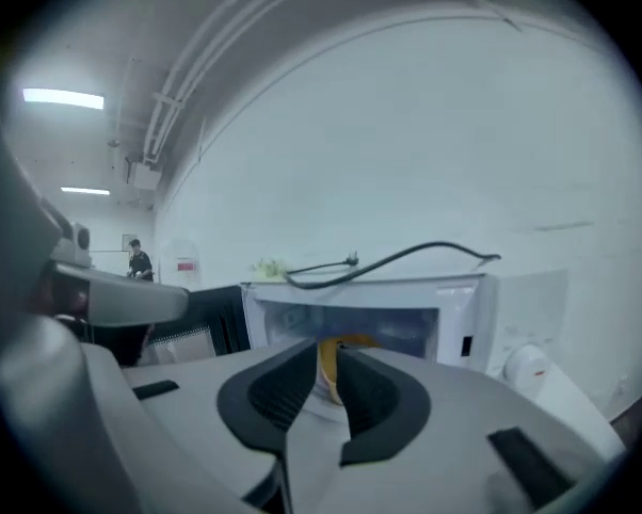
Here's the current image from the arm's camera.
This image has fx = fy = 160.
depth at the microwave near (x=458, y=310):
12.5 cm
depth reading for the spot at pixel (x=223, y=334):
24.9 cm
distant one of the spot at pixel (x=314, y=163), the spot at pixel (x=427, y=208):
the spot at pixel (x=314, y=163)
camera-to-spot at pixel (x=459, y=173) distance:
33.5 cm
depth at the spot at pixel (x=277, y=271):
58.5 cm
